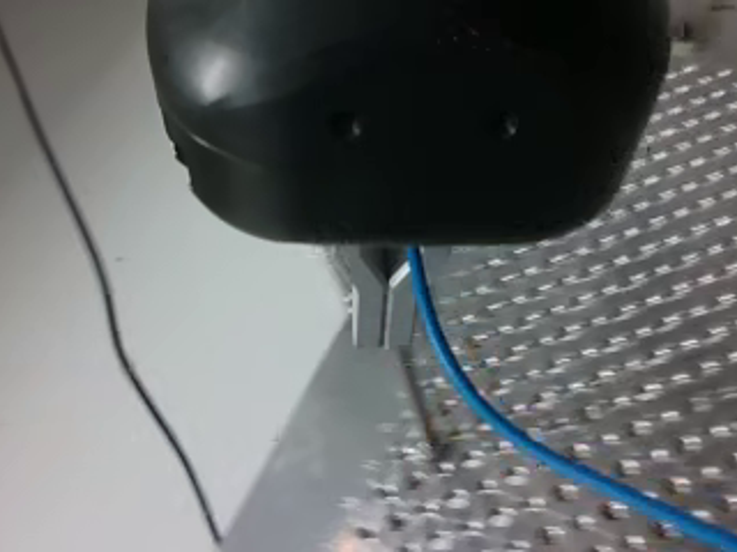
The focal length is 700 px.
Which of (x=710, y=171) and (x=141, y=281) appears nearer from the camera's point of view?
(x=710, y=171)

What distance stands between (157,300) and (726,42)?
1.087 metres

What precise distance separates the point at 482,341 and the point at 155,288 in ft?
3.589

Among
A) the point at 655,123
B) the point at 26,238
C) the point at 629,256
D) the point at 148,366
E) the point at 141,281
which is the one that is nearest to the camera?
the point at 629,256

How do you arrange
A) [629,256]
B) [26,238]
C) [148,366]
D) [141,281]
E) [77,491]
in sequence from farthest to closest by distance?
[26,238], [141,281], [148,366], [77,491], [629,256]

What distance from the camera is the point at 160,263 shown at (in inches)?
54.45

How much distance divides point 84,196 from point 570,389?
1.460 m

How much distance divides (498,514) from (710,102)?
281 millimetres

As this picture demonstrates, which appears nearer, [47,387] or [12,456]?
[12,456]

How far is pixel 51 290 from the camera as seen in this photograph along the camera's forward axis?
4.614 feet

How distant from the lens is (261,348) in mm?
1202

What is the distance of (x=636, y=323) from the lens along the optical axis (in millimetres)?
347

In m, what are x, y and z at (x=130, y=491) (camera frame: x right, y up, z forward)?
(-0.377, -0.341, 1.083)

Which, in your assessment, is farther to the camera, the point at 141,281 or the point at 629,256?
the point at 141,281

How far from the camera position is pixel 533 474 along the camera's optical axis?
310mm

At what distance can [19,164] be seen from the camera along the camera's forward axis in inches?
66.96

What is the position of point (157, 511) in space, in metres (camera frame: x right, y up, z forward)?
(-0.323, -0.362, 1.050)

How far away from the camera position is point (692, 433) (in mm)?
308

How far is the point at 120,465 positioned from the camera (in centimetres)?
111.5

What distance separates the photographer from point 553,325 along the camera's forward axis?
355mm

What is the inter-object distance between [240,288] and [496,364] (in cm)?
99.4

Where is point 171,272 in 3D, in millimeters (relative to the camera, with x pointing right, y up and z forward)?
(-388, 7, 1362)

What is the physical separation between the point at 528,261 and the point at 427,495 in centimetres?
14.1
